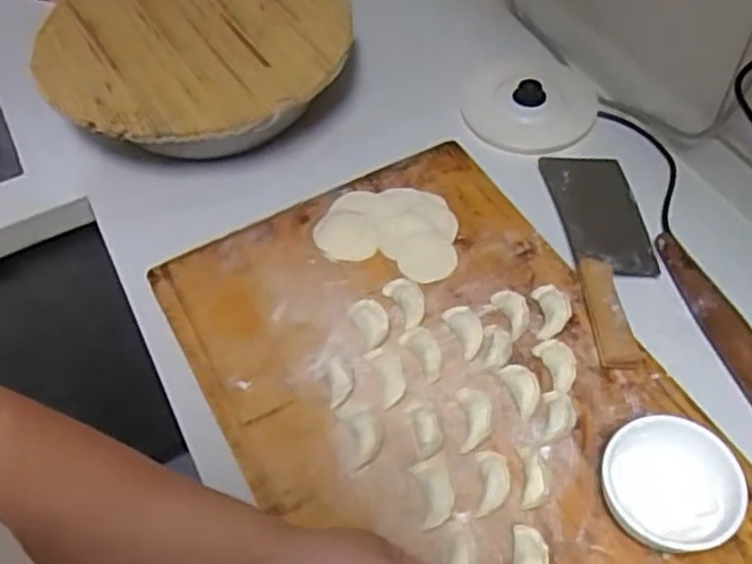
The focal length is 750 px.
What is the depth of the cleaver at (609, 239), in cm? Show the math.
Edges: (568, 159), (635, 365)
Actual size ~ 20.7 cm
Size in pixels = sqrt((635 - 568)**2 + (365 - 159)**2) = 217 px
Depth = focal length * actual size / size in pixels = 750 * 20.7 / 217 = 71.5 cm
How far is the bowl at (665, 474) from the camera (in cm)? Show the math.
Edges: (601, 483), (747, 484)
Actual size ~ 10.7 cm
Size in pixels = sqrt((747 - 601)**2 + (484 - 483)**2) = 146 px
Depth = focal length * actual size / size in pixels = 750 * 10.7 / 146 = 55.0 cm
